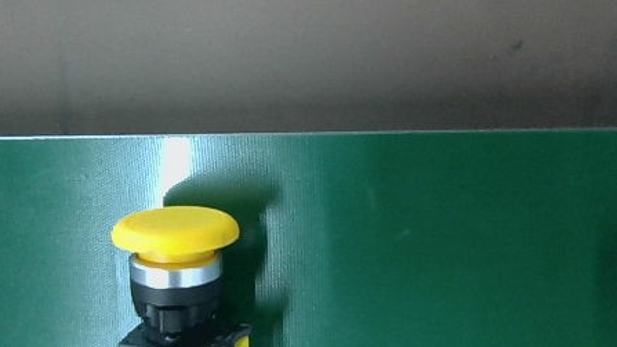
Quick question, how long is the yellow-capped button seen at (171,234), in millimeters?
40mm
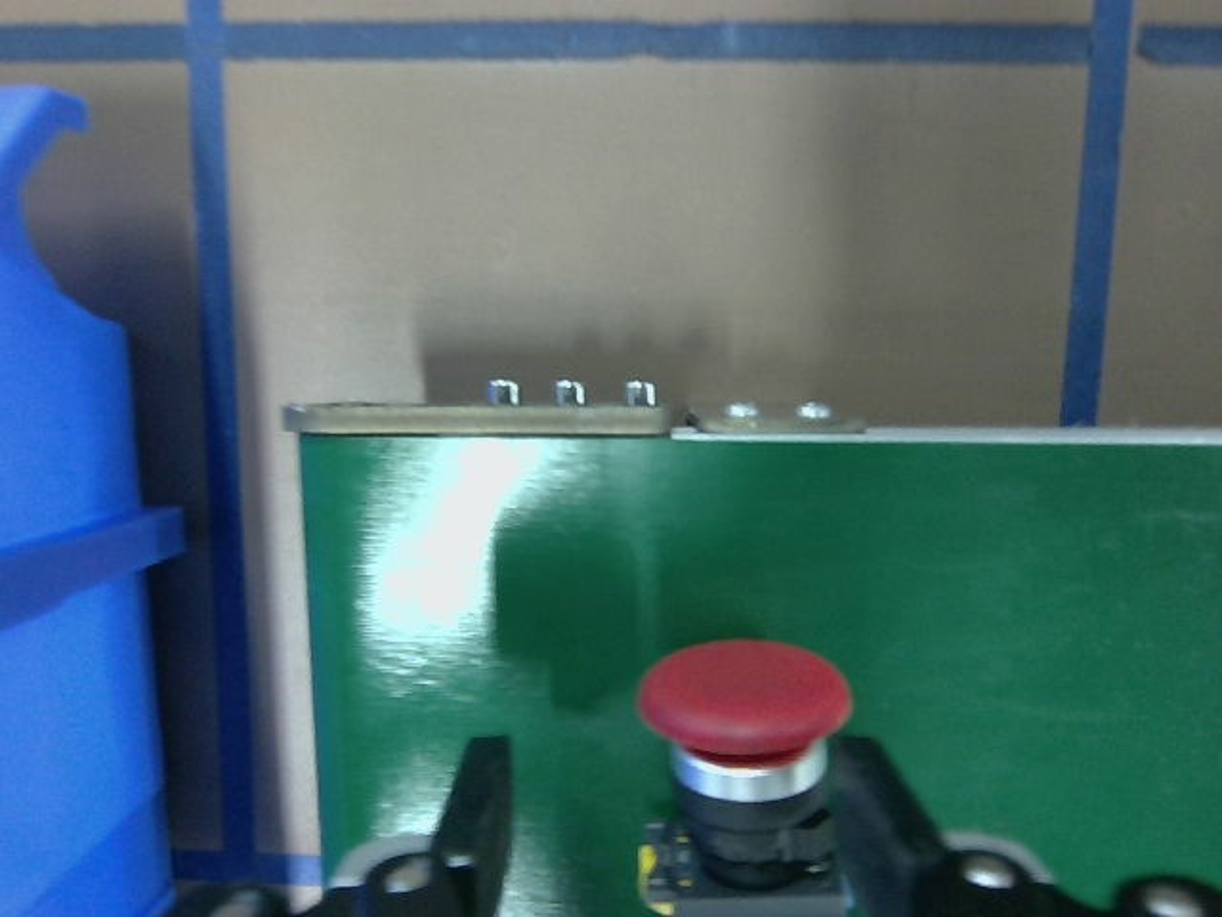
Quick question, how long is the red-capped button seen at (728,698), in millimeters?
40mm
